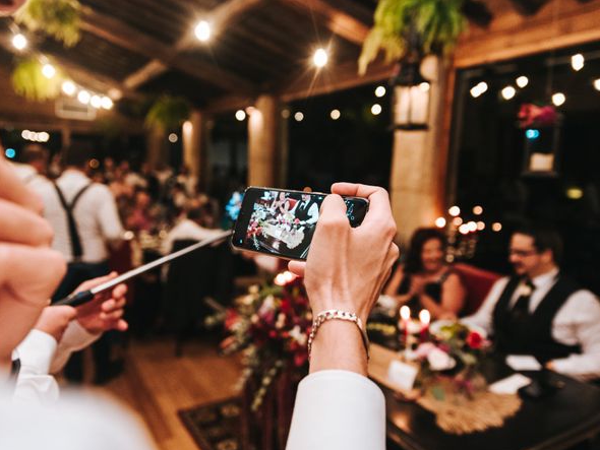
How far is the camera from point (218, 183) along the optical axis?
9568 mm

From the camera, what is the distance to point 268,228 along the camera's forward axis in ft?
3.14

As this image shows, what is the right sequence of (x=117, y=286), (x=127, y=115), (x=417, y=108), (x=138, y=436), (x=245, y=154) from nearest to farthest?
1. (x=138, y=436)
2. (x=117, y=286)
3. (x=417, y=108)
4. (x=245, y=154)
5. (x=127, y=115)

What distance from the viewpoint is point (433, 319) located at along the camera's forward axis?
3034mm

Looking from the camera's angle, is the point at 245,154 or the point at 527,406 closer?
the point at 527,406

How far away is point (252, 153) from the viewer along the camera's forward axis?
7.06 m

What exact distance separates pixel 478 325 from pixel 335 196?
2.68 meters

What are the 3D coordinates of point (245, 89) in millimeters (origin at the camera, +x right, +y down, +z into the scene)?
(-856, -2123, 6791)

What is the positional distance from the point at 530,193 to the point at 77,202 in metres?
3.57

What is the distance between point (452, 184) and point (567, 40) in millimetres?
1452

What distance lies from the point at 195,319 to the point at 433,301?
7.26 ft

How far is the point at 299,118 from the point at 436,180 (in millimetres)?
3153

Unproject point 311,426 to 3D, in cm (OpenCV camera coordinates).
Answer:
(1, 24, 52)

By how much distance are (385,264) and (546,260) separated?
7.66 feet

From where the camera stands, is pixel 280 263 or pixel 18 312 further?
pixel 280 263

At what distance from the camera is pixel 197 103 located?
9.79 metres

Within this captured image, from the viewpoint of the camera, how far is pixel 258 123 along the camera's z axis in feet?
22.5

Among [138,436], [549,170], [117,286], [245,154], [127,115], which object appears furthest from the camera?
[127,115]

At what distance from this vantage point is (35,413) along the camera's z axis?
0.30 meters

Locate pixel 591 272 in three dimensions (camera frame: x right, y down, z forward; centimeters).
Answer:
(219, 36, 331)

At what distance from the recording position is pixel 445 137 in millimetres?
4037

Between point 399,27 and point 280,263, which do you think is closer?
point 399,27

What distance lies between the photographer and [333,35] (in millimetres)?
4699
